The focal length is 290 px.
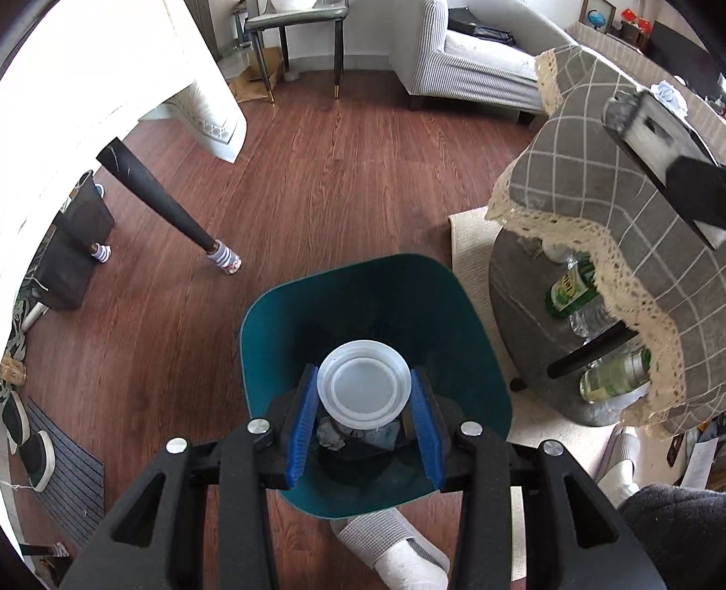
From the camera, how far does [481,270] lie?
585 mm

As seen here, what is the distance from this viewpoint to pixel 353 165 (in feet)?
2.557

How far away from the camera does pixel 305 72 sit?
3.986 ft

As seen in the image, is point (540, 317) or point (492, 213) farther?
point (540, 317)

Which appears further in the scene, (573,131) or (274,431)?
(573,131)

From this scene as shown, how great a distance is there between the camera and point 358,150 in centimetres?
81.9

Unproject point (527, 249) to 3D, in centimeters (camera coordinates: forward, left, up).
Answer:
(48.7, -32.1, 9.1)

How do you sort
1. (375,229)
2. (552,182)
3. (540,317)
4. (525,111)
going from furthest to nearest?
(525,111), (375,229), (540,317), (552,182)

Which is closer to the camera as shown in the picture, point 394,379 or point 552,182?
point 394,379

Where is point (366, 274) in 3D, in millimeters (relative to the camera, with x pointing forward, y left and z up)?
(295, -4, 22)

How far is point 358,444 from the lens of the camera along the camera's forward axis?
0.439 m

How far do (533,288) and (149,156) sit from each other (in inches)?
57.57

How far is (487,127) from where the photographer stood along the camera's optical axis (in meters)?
0.947

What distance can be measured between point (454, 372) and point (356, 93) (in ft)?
4.032

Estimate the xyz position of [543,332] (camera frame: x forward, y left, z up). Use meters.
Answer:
(0.411, -0.307, -0.061)

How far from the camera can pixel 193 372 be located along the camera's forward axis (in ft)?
1.630

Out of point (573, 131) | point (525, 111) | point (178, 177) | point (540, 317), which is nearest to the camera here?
point (573, 131)

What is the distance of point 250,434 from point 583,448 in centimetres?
69.4

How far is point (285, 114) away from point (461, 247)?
35.16 inches

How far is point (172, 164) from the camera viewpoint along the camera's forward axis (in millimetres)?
833

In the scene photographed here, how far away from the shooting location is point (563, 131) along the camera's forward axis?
0.590ft

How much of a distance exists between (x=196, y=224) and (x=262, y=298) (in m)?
0.322

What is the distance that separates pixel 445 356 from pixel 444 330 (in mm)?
44
